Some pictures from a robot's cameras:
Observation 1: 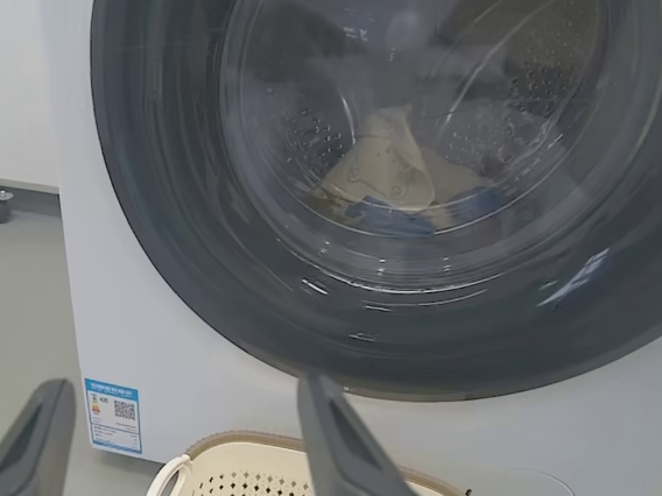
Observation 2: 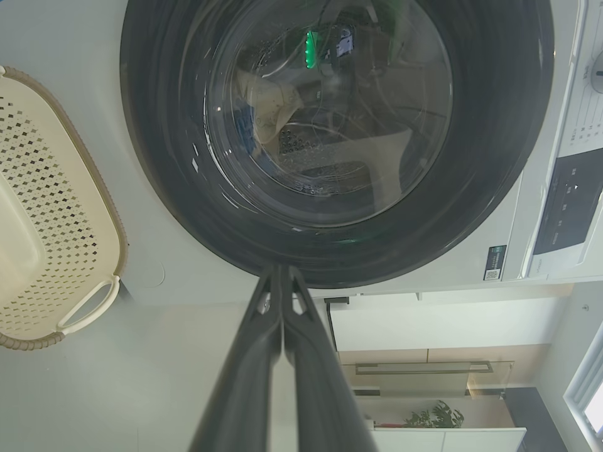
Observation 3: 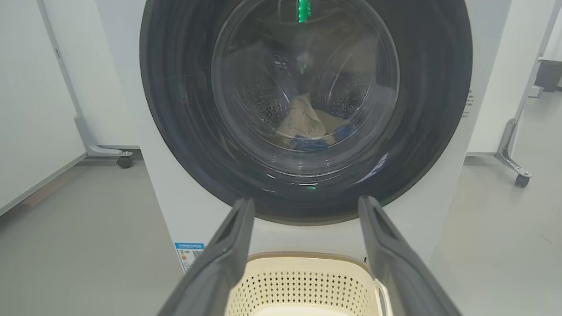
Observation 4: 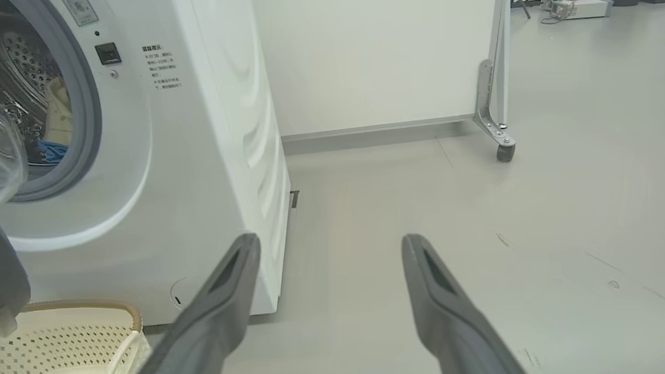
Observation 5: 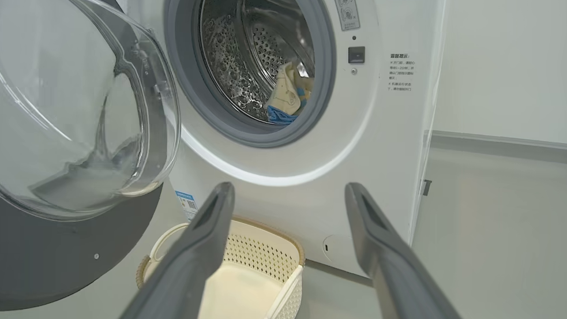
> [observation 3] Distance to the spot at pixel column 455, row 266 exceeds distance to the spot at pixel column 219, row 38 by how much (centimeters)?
~31.4 cm
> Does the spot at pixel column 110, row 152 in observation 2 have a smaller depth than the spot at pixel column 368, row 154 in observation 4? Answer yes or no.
yes
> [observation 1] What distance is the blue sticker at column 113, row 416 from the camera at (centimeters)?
~58.7 cm
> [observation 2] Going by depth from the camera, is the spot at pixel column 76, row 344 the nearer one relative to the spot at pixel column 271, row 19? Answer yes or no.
no
